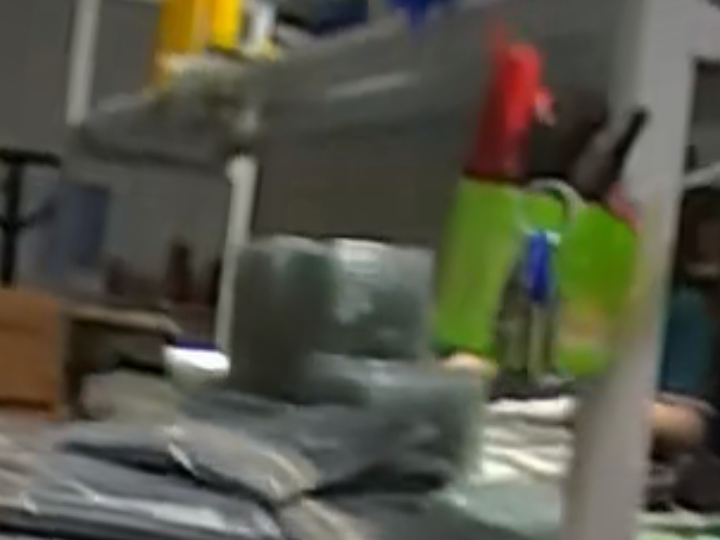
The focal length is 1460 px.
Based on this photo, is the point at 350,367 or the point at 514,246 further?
the point at 350,367

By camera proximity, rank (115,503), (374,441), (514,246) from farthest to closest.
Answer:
1. (374,441)
2. (115,503)
3. (514,246)

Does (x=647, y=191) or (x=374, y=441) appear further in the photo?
(x=374, y=441)

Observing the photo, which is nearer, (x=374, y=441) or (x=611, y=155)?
(x=611, y=155)

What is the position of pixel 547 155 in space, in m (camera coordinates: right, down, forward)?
(0.094, -0.057, 0.724)

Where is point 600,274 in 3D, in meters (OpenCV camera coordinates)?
(0.123, 0.002, 0.739)

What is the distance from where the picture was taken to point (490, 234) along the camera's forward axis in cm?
68.6

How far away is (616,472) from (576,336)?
0.313 ft

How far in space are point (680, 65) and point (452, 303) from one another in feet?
0.663

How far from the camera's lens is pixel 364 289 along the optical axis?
8.558 feet

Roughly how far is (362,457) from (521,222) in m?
0.260

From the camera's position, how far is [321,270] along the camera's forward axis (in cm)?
259.3

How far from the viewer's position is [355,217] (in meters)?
2.806

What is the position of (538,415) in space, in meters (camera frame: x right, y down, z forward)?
(0.330, 0.269, 2.689)

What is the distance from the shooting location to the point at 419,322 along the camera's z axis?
2.495m

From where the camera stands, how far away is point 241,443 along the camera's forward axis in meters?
0.825

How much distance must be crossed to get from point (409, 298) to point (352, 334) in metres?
0.199

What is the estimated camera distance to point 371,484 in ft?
2.914

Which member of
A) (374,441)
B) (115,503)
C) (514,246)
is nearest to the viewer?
(514,246)

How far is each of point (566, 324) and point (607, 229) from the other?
0.169 ft

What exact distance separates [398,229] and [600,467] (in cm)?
196.4

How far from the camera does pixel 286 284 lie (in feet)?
9.380

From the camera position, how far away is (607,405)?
0.775 metres
